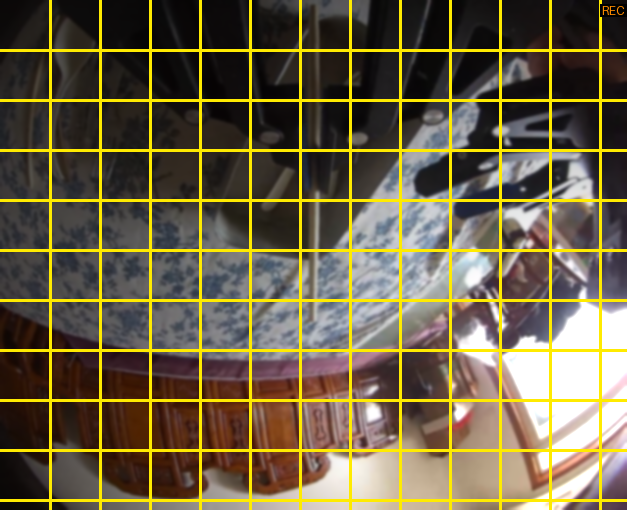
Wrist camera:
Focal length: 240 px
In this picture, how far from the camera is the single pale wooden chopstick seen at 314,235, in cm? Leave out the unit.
13.8
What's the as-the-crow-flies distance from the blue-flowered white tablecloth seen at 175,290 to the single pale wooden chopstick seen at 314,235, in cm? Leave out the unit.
27.1
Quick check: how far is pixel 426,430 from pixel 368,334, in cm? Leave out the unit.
158.1
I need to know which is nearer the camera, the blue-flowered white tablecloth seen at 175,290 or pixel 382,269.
blue-flowered white tablecloth seen at 175,290
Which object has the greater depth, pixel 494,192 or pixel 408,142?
pixel 408,142
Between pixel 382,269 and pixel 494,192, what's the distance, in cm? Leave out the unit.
27.9
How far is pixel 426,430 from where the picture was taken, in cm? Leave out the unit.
134.0
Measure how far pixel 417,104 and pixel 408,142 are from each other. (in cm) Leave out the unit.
13.1
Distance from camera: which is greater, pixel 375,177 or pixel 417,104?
pixel 375,177
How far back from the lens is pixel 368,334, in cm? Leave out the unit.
64.1
